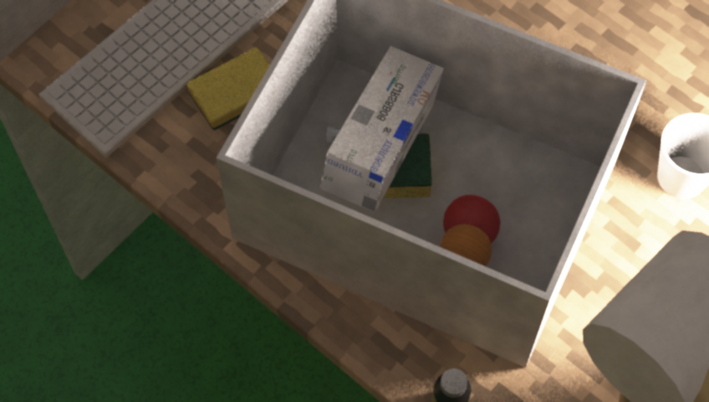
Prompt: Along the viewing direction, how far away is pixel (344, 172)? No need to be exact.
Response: 5 feet

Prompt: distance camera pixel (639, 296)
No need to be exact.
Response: 4 feet

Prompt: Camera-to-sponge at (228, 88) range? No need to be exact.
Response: 6 feet

